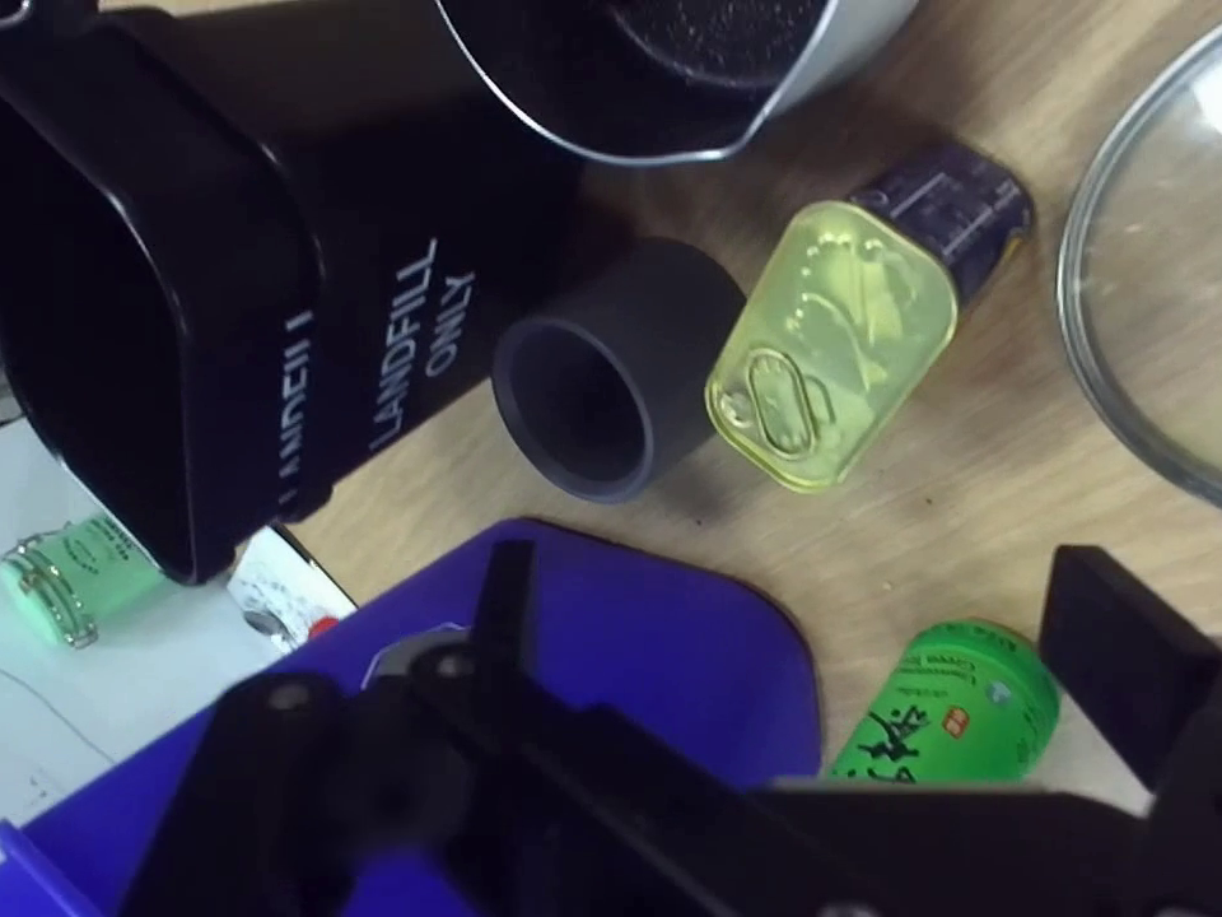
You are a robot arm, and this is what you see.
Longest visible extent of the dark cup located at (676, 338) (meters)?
Roughly 0.120 m
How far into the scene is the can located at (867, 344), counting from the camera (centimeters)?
Roughly 27.0 cm
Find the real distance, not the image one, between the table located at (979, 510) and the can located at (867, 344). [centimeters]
Roughly 13.1 cm
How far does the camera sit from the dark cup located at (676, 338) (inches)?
Roughly 14.4 in
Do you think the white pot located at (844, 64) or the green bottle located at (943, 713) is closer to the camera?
The white pot
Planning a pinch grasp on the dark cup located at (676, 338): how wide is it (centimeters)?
Roughly 8.0 cm
